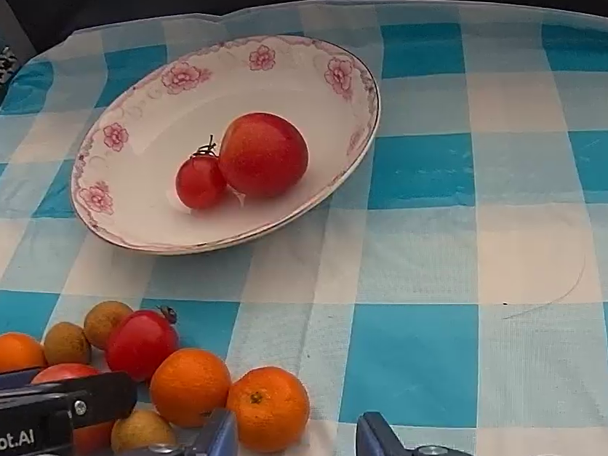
width of the larger red fruit @ (262, 148) in centimeters? Roughly is fine. 4 centimeters
Can you estimate how far the larger red fruit @ (262, 148) is from the blue-and-white checked cloth @ (558, 260) in centimeters? Roughly is fine. 15 centimeters
